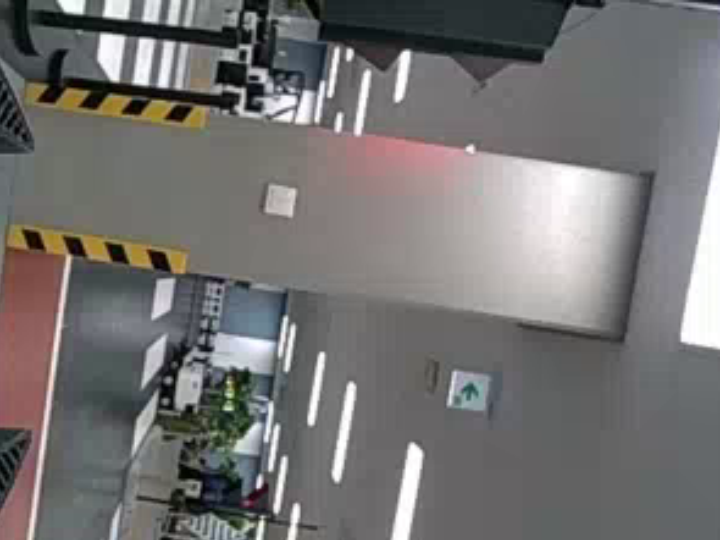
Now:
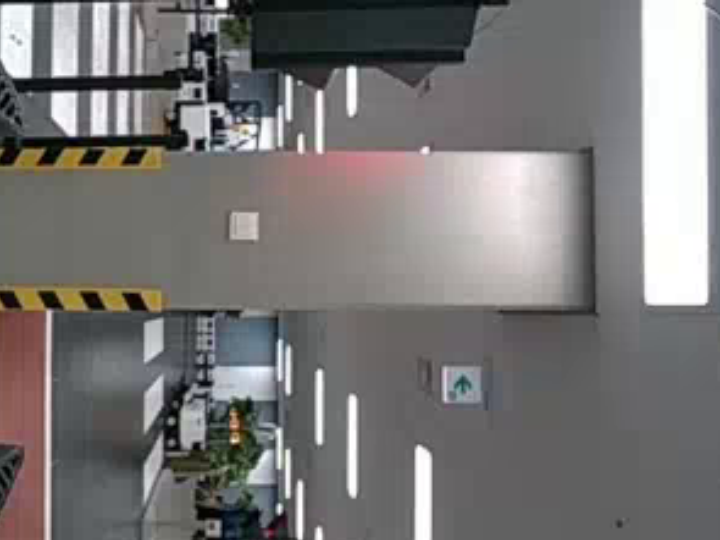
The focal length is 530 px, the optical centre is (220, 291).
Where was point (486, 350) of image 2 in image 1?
[499, 361]
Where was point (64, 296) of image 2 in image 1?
[89, 245]
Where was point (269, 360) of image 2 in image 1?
[272, 335]
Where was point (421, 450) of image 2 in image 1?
[414, 449]
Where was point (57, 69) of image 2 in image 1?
[108, 9]
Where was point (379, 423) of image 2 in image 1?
[375, 415]
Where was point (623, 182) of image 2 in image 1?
[681, 213]
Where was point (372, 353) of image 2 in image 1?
[379, 344]
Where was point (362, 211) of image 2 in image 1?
[403, 203]
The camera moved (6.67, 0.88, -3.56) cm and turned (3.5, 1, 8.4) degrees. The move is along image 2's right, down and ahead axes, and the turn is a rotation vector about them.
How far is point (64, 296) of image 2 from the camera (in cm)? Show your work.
Match in image 1: (89, 245)
Lens distortion: small
With the camera's turn undone = (89, 245) rotated by (-3.5, -1, -8.4) degrees = (77, 298)
Parallax in x = 77 - 64 = 13 px
Pixels from centre = 77 - 220 = -143 px
Depth = (focal length × move right - pixels from centre × move ahead) / parallax = (530 × 6.67 - (-143) × (-3.56)) / 13 = (3535.1 - 509.08) / 13 = 3026.02 / 13 = 232.8 cm
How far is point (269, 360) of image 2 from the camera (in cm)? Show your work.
Match in image 1: (272, 335)
Lens distortion: small
With the camera's turn undone = (272, 335) rotated by (-3.5, -1, -8.4) degrees = (271, 360)
Parallax in x = 271 - 269 = 2 px, too small to triangulate
Estimated depth ≈ 1395.9 cm
